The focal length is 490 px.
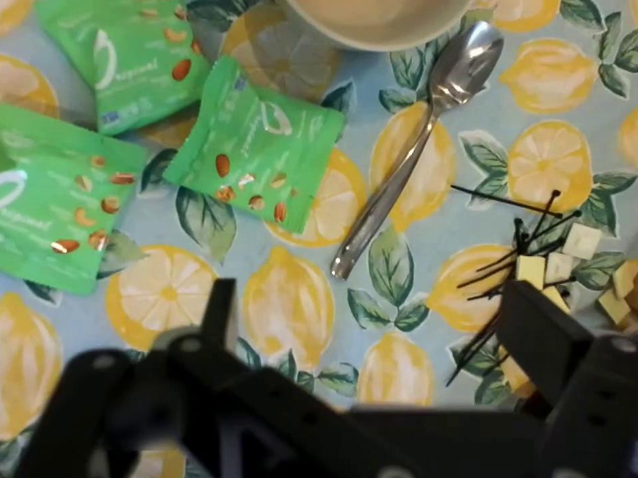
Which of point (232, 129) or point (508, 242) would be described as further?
point (508, 242)

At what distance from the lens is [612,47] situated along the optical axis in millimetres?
407

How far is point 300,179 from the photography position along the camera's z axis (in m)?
0.33

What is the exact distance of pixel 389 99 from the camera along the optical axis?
356mm

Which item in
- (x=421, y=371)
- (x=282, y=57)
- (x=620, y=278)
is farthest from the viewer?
(x=620, y=278)

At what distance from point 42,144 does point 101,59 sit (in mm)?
60

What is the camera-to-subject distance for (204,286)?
13.05 inches

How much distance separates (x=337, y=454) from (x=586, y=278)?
0.40m

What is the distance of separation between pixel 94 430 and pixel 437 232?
0.32 m

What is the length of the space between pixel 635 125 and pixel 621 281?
12.7 centimetres

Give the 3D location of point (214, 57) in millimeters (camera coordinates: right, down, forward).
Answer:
(-68, -119, 317)

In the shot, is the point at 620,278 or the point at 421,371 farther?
the point at 620,278

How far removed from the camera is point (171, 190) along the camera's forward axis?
31.8 centimetres

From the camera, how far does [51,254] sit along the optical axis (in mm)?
283

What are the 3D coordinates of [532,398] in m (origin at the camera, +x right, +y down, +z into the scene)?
(0.167, 0.126, 0.404)

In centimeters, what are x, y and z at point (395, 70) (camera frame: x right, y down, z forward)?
(5.3, -11.8, 35.0)

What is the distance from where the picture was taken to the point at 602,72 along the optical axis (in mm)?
406

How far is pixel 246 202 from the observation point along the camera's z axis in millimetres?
322

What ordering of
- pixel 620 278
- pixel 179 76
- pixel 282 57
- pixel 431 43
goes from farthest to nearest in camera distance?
pixel 620 278, pixel 431 43, pixel 282 57, pixel 179 76

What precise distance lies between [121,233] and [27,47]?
124mm

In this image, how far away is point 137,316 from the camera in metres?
0.32

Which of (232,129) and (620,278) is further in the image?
(620,278)

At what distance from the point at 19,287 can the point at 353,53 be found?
268mm
